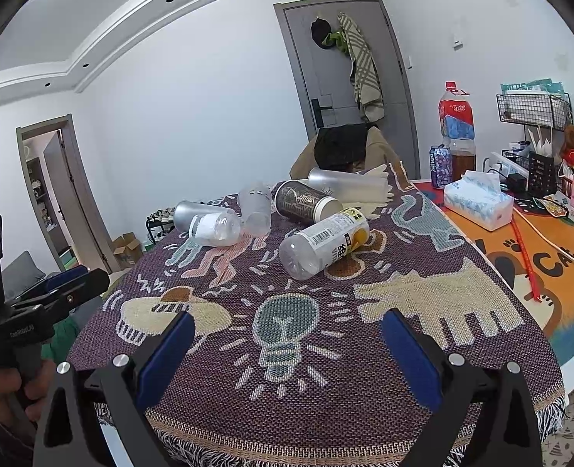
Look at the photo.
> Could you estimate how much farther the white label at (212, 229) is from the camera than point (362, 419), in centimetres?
31.3 cm
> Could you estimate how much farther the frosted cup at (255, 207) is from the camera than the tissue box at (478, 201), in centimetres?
17.9 cm
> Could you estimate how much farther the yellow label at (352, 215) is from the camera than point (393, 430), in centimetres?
22.4 cm
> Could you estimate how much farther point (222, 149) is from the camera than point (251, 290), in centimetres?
156.8 cm
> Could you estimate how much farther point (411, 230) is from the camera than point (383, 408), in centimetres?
23.6 cm
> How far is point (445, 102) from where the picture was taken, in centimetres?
45.8 cm
